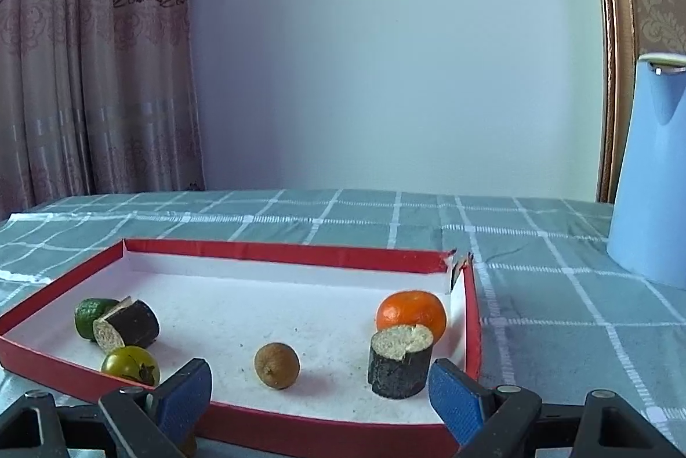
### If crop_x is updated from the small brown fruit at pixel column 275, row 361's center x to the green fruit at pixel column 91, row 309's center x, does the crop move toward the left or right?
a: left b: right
a: left

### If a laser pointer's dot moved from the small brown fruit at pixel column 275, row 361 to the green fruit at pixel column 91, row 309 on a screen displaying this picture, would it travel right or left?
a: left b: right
a: left

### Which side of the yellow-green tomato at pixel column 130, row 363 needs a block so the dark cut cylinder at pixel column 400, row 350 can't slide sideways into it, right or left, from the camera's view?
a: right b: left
a: right

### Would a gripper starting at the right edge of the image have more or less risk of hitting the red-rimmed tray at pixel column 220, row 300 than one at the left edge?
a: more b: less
b: less

